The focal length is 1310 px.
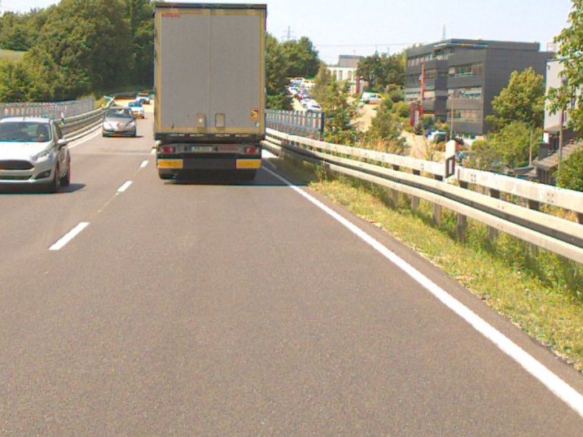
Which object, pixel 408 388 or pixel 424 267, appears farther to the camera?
pixel 424 267

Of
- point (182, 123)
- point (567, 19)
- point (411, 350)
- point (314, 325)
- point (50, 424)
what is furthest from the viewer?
point (182, 123)

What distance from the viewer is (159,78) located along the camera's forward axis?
95.5ft

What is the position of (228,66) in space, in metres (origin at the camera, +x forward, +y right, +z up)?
(29.13, -1.42, 3.24)

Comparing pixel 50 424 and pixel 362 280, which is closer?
pixel 50 424

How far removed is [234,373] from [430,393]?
1.23 meters

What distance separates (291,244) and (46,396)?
9.28m

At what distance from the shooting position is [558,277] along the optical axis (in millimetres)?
12265

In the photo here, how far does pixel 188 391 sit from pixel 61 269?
238 inches

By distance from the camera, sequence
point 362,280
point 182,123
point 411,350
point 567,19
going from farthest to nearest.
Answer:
point 182,123 > point 567,19 > point 362,280 > point 411,350

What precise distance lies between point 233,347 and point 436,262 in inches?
234

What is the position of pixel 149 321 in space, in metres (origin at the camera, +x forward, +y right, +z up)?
(10.06, -1.08, -0.75)

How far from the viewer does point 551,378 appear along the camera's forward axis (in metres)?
8.00

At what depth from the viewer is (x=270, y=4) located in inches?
1141

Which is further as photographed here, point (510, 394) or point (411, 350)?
point (411, 350)

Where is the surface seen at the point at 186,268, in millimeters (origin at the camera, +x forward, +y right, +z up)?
(13618, -1078, -495)

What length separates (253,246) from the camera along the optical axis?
53.0 feet

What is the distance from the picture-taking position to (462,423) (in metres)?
6.82

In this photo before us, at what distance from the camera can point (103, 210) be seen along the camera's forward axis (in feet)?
71.7

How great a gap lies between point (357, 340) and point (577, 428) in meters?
2.87

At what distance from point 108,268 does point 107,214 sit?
7431 mm

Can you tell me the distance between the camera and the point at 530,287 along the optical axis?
12462mm

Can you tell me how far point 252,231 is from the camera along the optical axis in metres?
18.2
